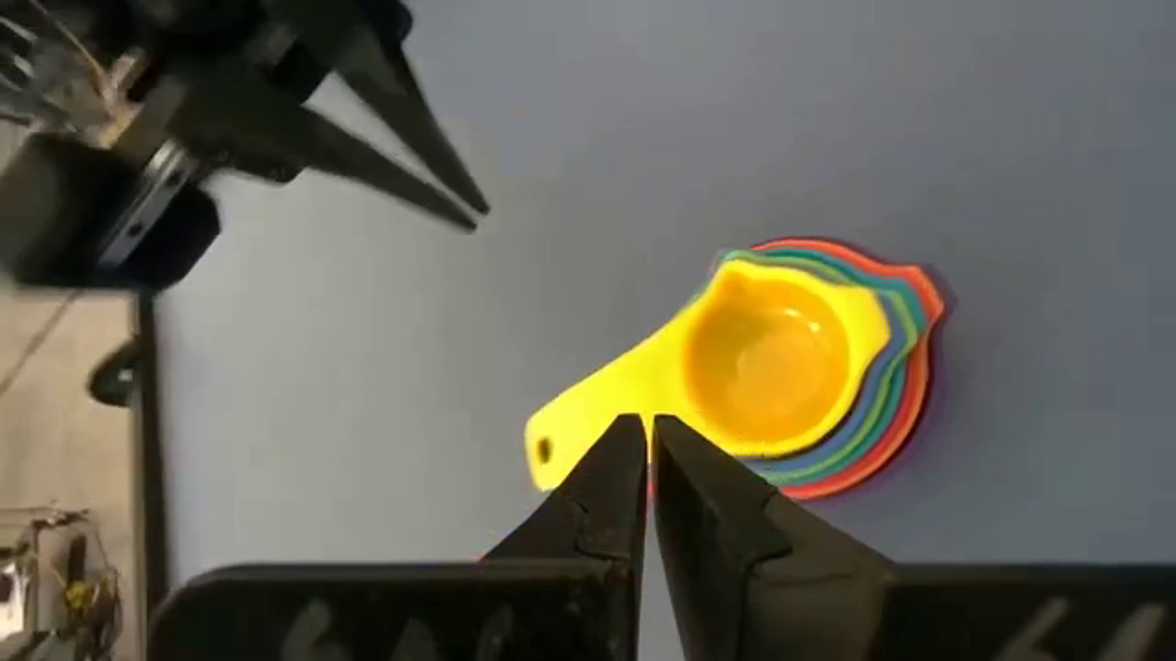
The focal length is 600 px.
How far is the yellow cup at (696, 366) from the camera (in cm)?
19.6
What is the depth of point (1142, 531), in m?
0.17
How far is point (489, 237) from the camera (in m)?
0.35
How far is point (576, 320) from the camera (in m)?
0.30
